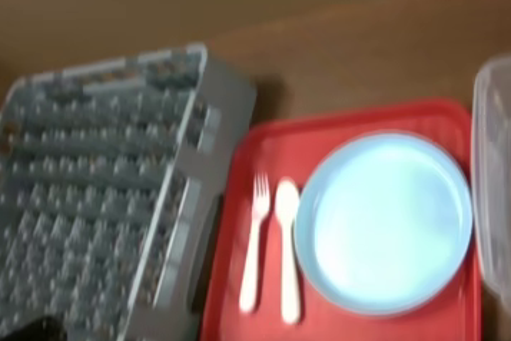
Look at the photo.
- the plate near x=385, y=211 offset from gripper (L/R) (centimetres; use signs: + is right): +9.5
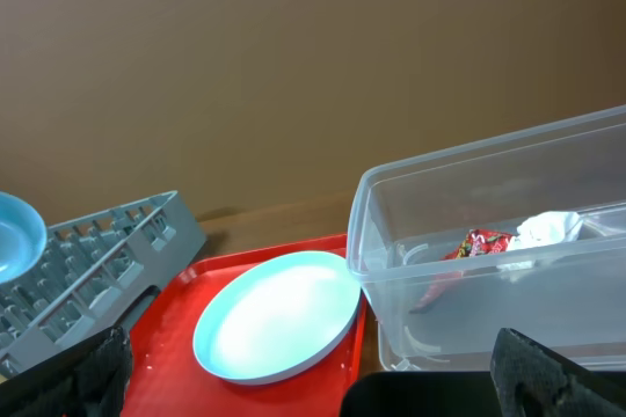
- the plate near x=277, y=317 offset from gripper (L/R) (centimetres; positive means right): -3.8
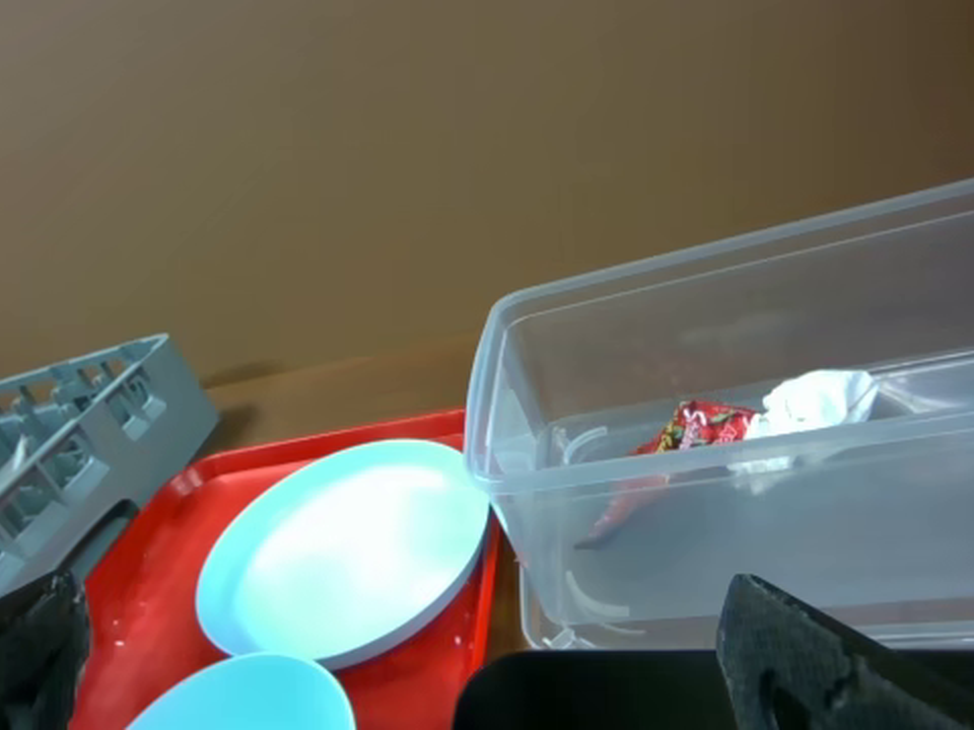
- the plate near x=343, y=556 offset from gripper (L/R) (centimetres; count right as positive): -3.8
